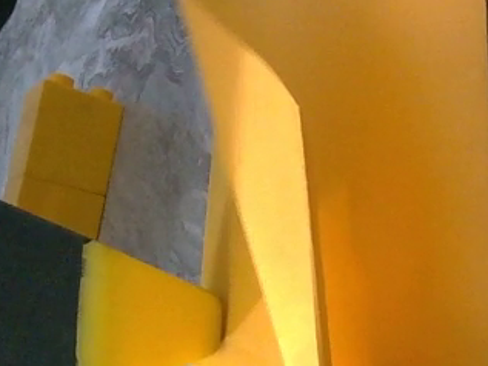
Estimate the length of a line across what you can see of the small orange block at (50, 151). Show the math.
Real span ~ 3.9 cm
Edges: (14, 144), (113, 163)
Span in the image = sqrt((113 - 14)**2 + (163 - 144)**2) = 101 px
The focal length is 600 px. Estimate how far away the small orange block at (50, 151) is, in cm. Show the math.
Depth = focal length * real span / span in the image = 600 * 3.9 / 101 = 23.2 cm
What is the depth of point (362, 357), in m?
0.111
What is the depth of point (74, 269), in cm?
12.5
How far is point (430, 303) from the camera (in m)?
0.100
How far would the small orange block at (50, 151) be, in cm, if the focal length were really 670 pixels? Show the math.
Depth = focal length * real span / span in the image = 670 * 3.9 / 101 = 25.9 cm
